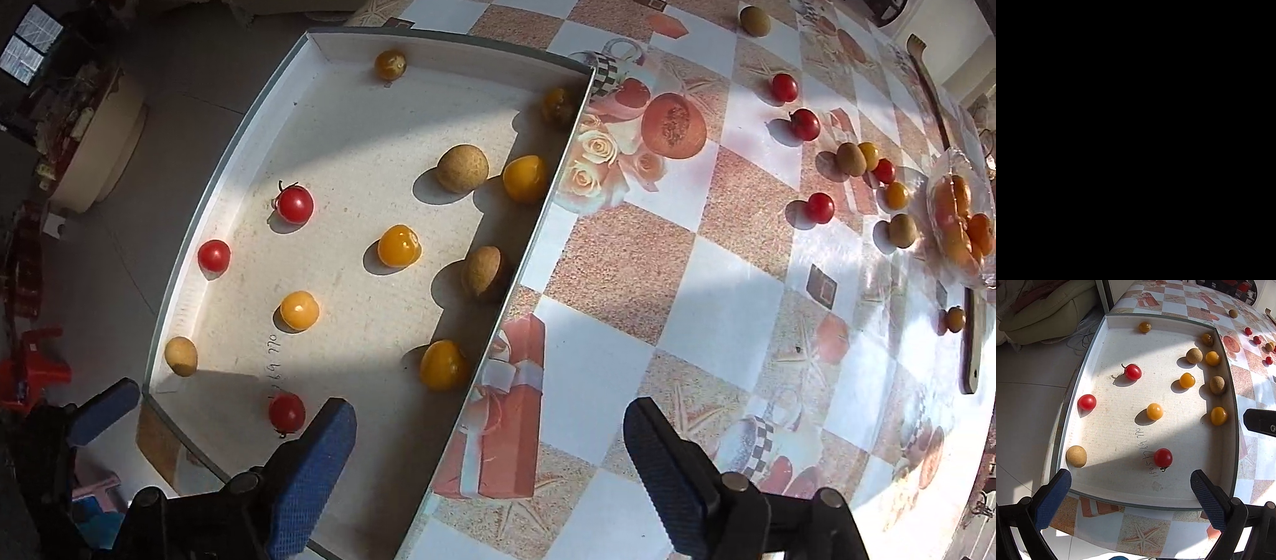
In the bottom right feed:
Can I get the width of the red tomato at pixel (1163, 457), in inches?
0.9

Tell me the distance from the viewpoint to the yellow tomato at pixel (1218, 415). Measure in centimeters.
15.9

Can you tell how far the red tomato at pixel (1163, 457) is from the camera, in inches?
6.0

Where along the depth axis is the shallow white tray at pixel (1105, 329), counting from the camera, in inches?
8.6

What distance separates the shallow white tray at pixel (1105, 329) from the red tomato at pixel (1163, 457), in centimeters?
23.8

